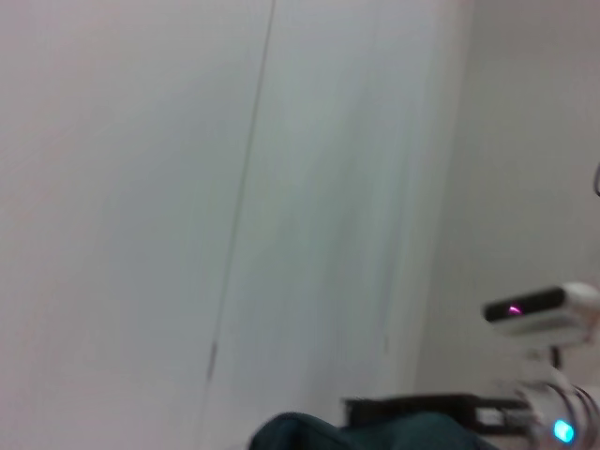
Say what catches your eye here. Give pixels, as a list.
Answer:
- bag (314, 433)

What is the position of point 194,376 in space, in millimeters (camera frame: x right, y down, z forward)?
(-114, 170, 655)

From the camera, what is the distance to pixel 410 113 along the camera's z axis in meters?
1.24

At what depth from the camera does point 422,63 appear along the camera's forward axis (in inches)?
50.30

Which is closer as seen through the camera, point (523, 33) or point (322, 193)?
point (322, 193)

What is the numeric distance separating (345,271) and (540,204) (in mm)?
749

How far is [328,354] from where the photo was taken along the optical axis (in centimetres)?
98.8

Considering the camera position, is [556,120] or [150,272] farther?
[556,120]

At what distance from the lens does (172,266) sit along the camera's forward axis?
596 millimetres

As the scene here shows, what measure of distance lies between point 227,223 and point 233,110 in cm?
13.3

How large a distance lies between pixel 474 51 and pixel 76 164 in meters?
1.44

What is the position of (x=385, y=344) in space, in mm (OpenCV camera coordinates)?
(203, 259, 1267)

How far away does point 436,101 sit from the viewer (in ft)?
4.60

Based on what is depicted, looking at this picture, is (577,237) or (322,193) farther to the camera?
(577,237)

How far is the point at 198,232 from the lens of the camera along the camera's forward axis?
0.63 metres

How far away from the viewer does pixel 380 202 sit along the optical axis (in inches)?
44.64

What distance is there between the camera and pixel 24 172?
43.6cm

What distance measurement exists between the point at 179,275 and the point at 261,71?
0.906 ft
